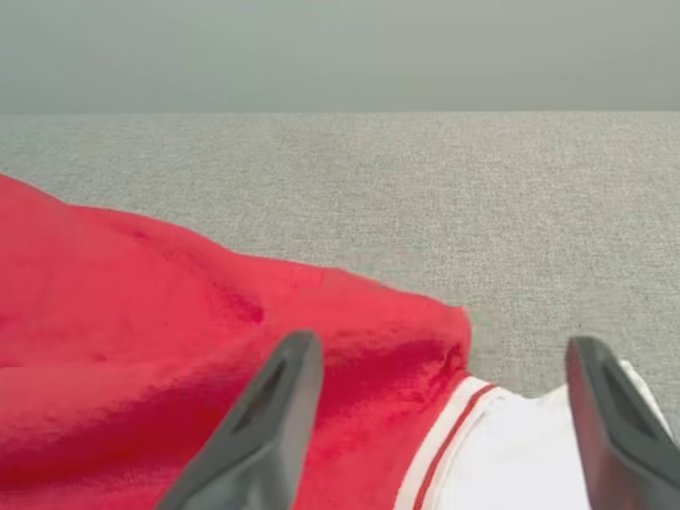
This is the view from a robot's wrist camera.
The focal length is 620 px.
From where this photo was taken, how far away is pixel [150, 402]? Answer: About 19.4cm
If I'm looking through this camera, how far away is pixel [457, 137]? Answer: About 39.6cm
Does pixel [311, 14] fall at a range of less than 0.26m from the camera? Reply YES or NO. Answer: NO
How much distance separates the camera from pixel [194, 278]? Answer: About 26.6cm
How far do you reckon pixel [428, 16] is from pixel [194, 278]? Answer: About 41.2cm
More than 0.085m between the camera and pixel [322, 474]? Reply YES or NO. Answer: YES
